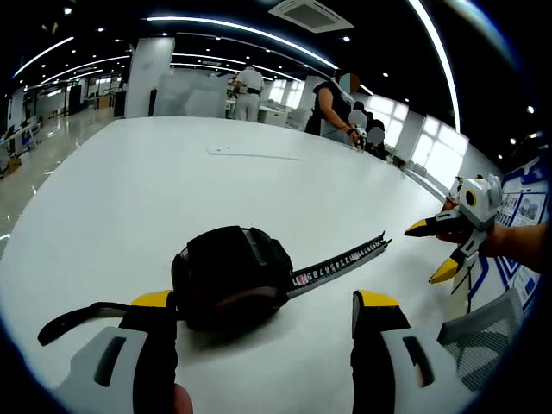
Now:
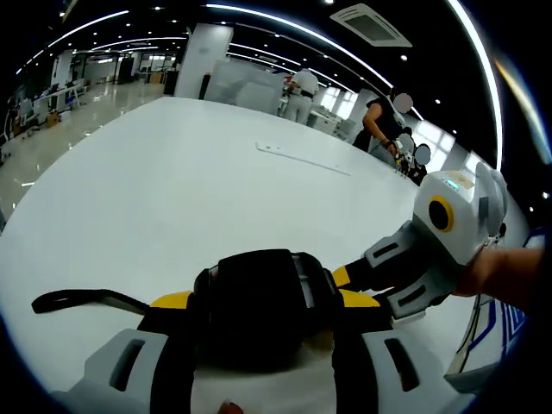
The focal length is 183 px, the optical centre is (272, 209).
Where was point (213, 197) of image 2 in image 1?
[177, 207]
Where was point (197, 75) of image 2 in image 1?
[144, 92]
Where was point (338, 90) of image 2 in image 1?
[285, 82]
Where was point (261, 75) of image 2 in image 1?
[206, 80]
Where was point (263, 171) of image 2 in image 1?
[219, 173]
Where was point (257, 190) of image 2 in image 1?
[216, 192]
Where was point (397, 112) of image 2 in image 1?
[344, 92]
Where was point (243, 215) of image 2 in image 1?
[207, 217]
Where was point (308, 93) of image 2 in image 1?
[254, 90]
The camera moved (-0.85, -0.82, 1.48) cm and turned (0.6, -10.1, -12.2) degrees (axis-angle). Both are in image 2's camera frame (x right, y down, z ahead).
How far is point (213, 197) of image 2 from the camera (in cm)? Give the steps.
In image 1: (177, 207)
Lens distortion: too large to triangulate
Depth by eye ~ 24.0 cm
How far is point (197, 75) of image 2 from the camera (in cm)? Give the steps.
In image 1: (144, 92)
Lens distortion: too large to triangulate
Depth by eye ~ 327.9 cm
